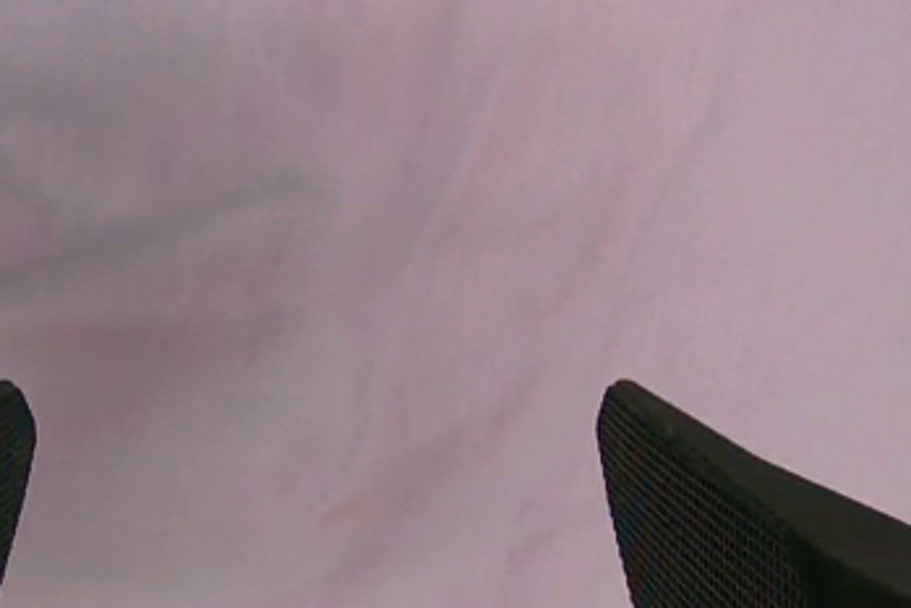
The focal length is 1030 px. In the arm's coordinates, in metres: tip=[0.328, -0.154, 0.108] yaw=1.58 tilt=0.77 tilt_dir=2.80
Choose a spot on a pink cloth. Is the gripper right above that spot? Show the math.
Pink cloth: at (311, 58)
Where the gripper would land: (196, 297)
Error right in the picture ≈ 0.027 m
Error up in the picture ≈ 0.054 m
Picture right, in the arm's axes = (cos(yaw), sin(yaw)) = (cos(1.58), sin(1.58)) = (-0.009, 1.000)
Picture up, in the arm's axes = (-sin(yaw), cos(yaw)) = (-1.000, -0.009)
Move = error right · picture right + error up · picture up = 0.027 · (-0.009, 1.000) + 0.054 · (-1.000, -0.009) = (-0.054, 0.027) m
Goal = tip + move = (0.328, -0.154) + (-0.054, 0.027) = (0.274, -0.127) m
Length of the move = √((-0.054)² + 0.027²) = 0.060 m
Lined up (within 0.02 m)? 0.060 ≥ 0.02, so no
